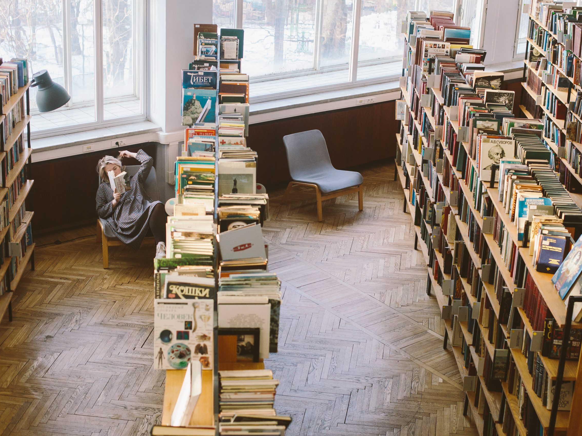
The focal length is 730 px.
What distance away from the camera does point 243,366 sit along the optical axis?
3511mm

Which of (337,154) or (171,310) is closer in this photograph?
(171,310)

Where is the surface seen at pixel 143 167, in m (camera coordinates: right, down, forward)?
(-1.42, -0.49, 7.08)

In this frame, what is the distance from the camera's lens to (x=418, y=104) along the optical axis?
7.61 m

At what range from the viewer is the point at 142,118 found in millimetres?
8121

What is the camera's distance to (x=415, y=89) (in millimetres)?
7743

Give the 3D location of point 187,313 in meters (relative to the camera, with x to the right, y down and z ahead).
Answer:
(-0.46, 0.43, 3.27)

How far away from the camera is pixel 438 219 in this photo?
20.7ft

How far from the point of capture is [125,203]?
7066 mm

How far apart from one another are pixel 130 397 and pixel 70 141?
10.7ft

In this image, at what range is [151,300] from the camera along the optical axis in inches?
256

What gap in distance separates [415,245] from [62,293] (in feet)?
11.7

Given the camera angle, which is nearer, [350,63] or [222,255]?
[222,255]

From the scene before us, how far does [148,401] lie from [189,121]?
210 cm

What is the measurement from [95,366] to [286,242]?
280 centimetres

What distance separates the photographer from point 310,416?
16.5 feet

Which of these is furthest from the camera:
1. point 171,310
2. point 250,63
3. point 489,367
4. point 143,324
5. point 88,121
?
point 250,63

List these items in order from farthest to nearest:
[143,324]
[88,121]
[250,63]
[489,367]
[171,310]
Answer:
[250,63], [88,121], [143,324], [489,367], [171,310]

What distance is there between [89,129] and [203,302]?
5.02 m

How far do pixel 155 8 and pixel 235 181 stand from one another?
12.0ft

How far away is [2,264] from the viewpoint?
593cm

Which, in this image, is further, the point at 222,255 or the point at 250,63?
the point at 250,63

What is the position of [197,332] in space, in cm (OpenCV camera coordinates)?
(-42, 52, 332)
